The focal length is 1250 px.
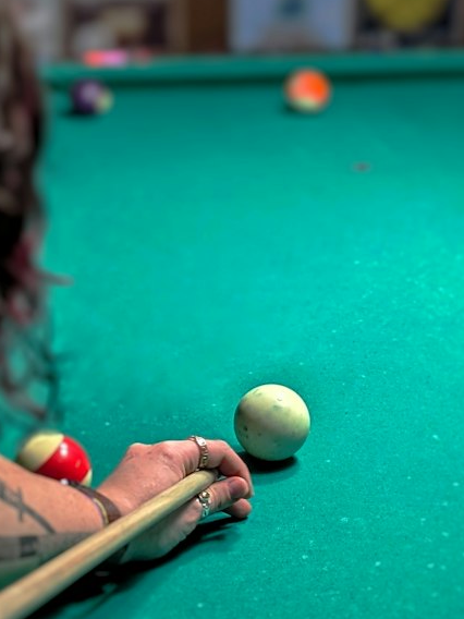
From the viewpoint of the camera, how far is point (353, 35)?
5353 millimetres

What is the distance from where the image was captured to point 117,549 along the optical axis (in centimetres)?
108

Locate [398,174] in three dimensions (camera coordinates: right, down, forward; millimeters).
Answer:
(321, -262, 2451)

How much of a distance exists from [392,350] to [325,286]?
0.26 meters

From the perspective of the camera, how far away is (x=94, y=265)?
196 centimetres

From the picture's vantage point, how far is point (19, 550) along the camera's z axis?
1061 mm

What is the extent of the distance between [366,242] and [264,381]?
1.95 feet

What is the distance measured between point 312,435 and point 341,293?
1.55 feet

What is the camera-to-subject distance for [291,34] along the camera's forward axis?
5.35 metres

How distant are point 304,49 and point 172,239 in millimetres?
1671

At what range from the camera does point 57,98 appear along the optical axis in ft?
9.88

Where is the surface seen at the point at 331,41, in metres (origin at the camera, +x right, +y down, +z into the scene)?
(0.42, -1.14, 5.34)

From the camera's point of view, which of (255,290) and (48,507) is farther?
(255,290)

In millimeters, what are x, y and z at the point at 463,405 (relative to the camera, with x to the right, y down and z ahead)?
(270, 112, 1493)

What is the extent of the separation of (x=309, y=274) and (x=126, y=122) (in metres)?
1.11

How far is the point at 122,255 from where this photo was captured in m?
2.01

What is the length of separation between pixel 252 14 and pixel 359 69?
2217 mm

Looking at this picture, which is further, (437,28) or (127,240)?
(437,28)

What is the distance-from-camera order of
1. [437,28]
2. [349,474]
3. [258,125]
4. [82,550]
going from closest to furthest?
[82,550], [349,474], [258,125], [437,28]

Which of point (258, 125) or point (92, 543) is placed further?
point (258, 125)

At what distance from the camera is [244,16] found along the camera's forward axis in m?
5.33

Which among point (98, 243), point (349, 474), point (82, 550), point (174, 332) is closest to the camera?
point (82, 550)

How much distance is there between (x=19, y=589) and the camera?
93cm
